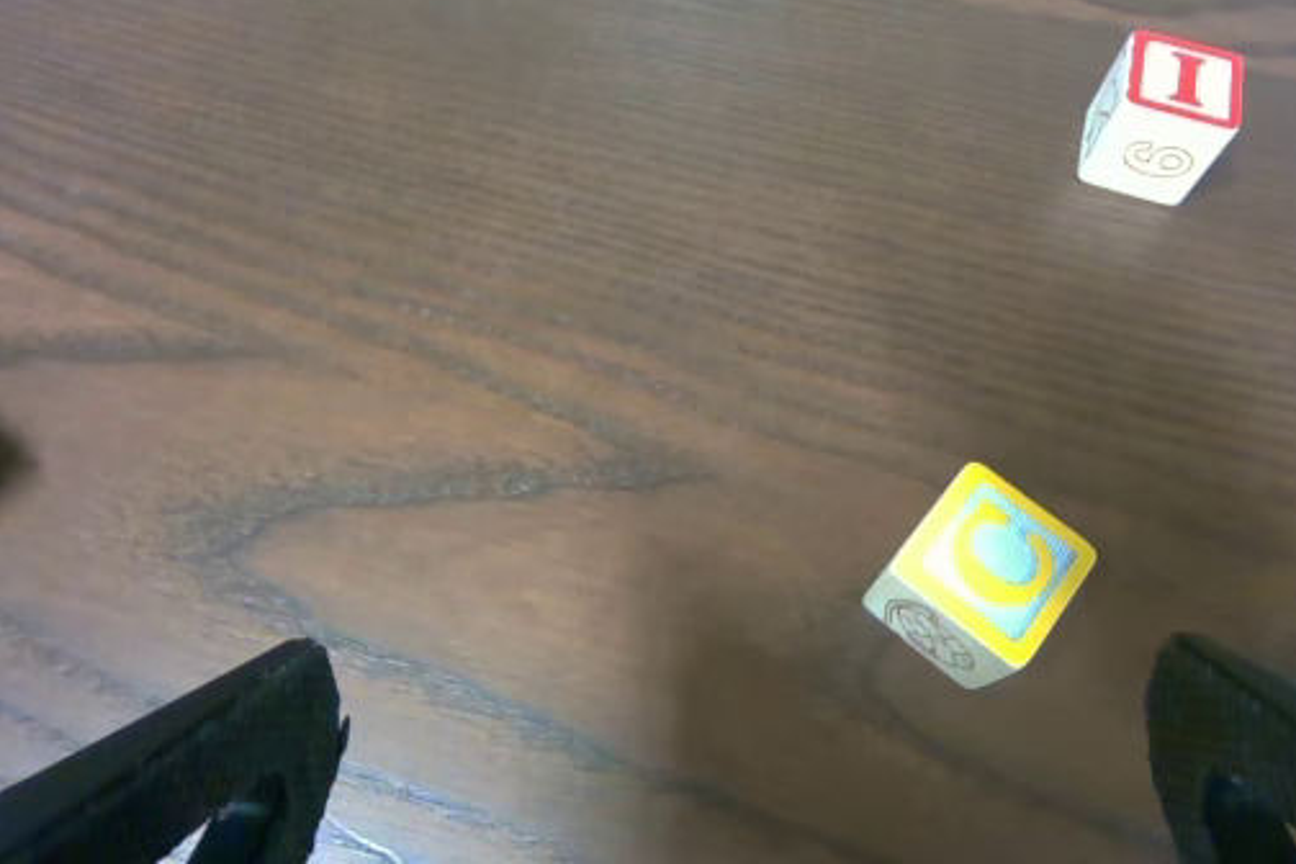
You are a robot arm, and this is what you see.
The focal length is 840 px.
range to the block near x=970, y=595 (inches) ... 6
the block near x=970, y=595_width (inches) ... 1
